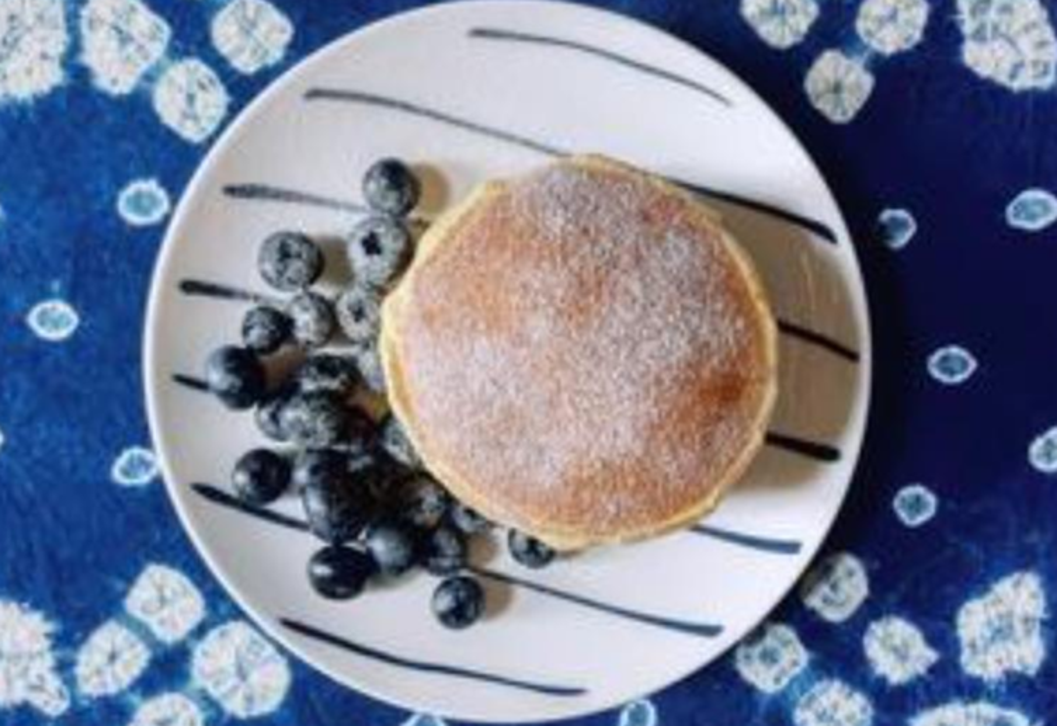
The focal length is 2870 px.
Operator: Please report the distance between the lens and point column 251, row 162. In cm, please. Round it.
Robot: 75
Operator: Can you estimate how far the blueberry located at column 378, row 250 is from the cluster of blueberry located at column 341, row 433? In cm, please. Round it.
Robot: 5
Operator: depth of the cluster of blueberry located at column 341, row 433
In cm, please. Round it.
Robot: 75
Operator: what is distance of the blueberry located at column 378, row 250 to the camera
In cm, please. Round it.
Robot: 74
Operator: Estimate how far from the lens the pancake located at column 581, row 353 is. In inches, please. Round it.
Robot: 28
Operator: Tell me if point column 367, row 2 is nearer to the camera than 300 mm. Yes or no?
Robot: no
